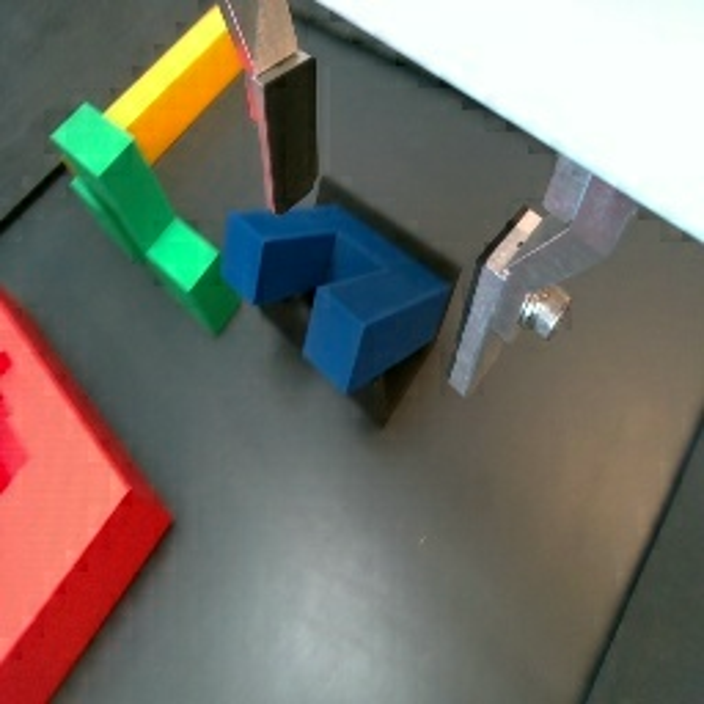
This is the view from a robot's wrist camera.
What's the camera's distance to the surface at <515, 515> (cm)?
Roughly 24.8 cm
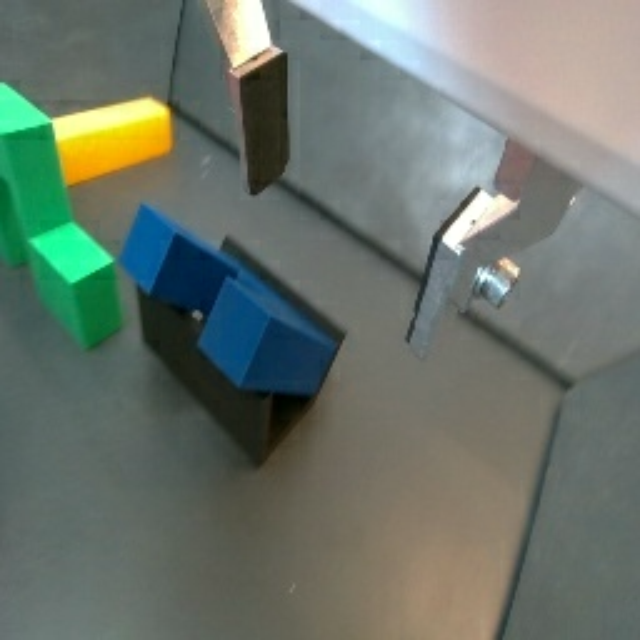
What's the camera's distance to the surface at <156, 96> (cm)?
Roughly 53.2 cm
